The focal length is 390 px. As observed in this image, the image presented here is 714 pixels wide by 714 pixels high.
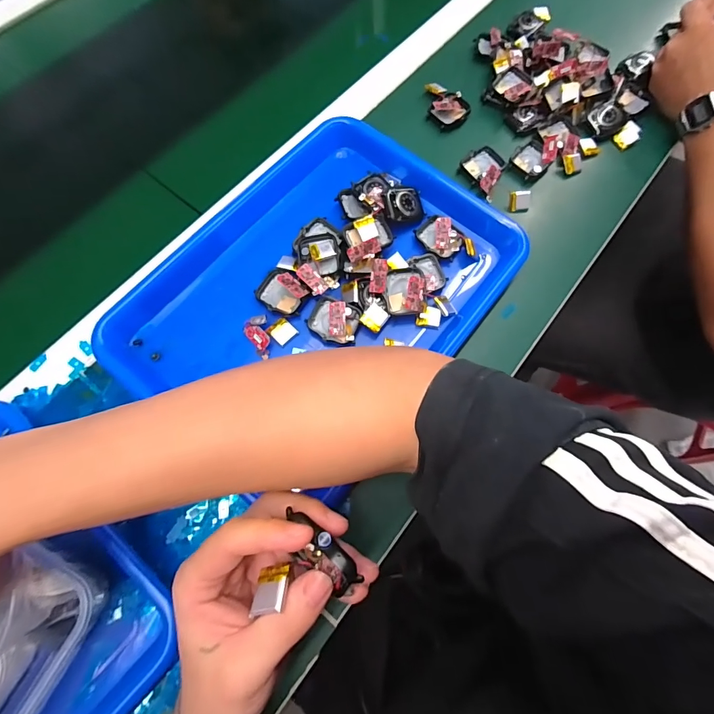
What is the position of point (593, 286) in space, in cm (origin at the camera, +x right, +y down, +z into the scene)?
(36.4, -11.0, 57.4)

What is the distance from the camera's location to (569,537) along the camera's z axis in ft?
0.477

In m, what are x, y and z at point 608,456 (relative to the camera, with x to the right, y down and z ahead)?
(0.107, 0.042, 0.163)

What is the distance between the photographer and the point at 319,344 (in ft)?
1.163

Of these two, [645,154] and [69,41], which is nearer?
[645,154]

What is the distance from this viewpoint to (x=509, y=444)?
169 millimetres

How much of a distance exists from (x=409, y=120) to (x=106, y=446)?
0.428 meters

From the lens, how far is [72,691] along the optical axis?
11.92 inches

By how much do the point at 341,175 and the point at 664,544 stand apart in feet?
1.327

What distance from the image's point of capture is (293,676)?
0.988 ft

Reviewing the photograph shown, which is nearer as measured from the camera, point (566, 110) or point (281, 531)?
point (281, 531)

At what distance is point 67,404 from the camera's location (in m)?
0.357

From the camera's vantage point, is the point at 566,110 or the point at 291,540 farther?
the point at 566,110

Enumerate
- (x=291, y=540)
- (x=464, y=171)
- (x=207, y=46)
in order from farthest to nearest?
1. (x=207, y=46)
2. (x=464, y=171)
3. (x=291, y=540)

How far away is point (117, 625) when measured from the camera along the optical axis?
0.316 metres

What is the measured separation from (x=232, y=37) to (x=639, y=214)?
1.018 m

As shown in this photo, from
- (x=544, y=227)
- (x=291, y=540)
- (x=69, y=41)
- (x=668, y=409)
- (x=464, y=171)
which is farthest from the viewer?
(x=668, y=409)

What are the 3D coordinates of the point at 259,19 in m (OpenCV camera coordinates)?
(-0.244, -0.853, 0.950)

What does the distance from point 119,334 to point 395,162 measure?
1.021 feet

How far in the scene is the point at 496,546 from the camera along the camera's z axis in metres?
0.166

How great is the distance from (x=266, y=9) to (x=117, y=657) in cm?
130.1

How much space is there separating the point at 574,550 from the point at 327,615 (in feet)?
0.749

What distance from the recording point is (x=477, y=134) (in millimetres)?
415
